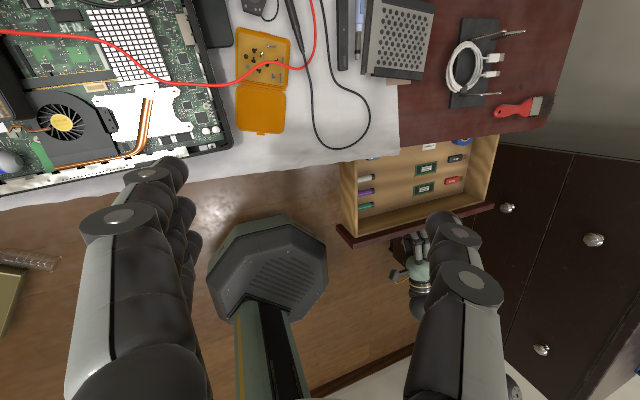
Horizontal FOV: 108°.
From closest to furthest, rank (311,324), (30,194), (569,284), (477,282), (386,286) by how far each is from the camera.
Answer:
(477,282) < (30,194) < (569,284) < (311,324) < (386,286)

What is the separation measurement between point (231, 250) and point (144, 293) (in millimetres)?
957

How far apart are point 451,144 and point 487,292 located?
0.599 meters

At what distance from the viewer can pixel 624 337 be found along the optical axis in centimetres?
54.6

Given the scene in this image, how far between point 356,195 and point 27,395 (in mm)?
1756

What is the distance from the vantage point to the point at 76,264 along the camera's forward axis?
36.63 inches

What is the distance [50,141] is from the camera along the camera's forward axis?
0.226m

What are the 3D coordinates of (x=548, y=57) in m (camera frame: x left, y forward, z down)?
(-0.440, 0.447, -0.275)

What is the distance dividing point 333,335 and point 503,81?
171.2 cm

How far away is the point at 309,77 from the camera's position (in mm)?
305

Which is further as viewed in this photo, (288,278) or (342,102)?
(288,278)

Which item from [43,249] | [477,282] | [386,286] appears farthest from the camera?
[386,286]

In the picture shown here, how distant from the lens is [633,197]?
49.7 cm

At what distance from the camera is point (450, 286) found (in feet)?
0.270

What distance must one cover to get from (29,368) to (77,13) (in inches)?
62.93

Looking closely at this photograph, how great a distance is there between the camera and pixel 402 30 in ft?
1.064

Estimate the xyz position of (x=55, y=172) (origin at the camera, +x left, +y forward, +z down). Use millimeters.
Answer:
(276, 242, -29)

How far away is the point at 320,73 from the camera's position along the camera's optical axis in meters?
0.314

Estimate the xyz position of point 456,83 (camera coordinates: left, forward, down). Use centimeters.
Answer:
(-22.1, 37.6, -18.9)

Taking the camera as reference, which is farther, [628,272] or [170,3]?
[628,272]

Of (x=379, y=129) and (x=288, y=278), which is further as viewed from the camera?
(x=288, y=278)

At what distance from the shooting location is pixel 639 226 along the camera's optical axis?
49.8cm

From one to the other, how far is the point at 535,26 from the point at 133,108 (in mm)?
636
